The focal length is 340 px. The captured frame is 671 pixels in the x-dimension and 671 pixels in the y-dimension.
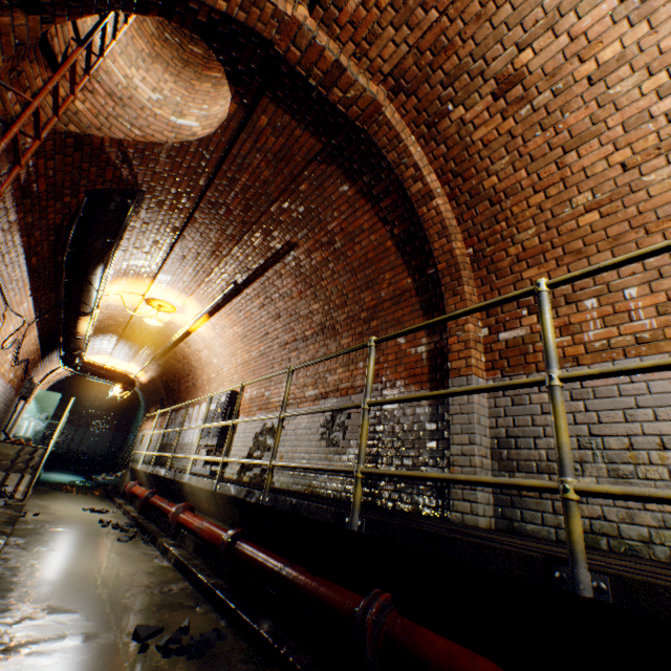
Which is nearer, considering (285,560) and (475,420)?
(285,560)

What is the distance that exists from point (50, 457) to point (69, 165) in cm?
2122

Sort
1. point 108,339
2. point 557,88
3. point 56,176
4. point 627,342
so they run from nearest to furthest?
point 627,342
point 557,88
point 56,176
point 108,339

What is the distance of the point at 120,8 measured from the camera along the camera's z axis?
8.50 feet

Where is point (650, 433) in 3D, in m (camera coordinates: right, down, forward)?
(2.12, 0.66, 2.25)

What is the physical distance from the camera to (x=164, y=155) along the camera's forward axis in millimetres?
4289

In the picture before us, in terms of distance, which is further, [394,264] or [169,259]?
[169,259]

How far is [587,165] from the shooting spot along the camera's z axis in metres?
2.86

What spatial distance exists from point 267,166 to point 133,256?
392 centimetres

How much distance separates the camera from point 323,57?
3023mm

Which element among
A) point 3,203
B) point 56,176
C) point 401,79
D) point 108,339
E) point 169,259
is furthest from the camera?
point 108,339

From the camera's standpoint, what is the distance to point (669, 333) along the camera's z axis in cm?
235

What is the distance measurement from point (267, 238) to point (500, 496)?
15.9ft

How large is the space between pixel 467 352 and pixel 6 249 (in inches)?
224

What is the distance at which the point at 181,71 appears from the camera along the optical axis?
14.9ft

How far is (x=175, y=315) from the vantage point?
30.6ft

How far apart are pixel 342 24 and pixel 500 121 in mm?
1655

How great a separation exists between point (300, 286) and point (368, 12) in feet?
12.4

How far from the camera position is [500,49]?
2863mm

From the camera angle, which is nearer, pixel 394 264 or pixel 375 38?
pixel 375 38

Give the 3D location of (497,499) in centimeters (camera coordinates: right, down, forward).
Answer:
(138, 140, 286)

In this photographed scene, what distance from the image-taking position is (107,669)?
192 centimetres

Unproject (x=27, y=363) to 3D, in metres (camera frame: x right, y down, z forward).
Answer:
(-8.23, 0.74, 8.97)
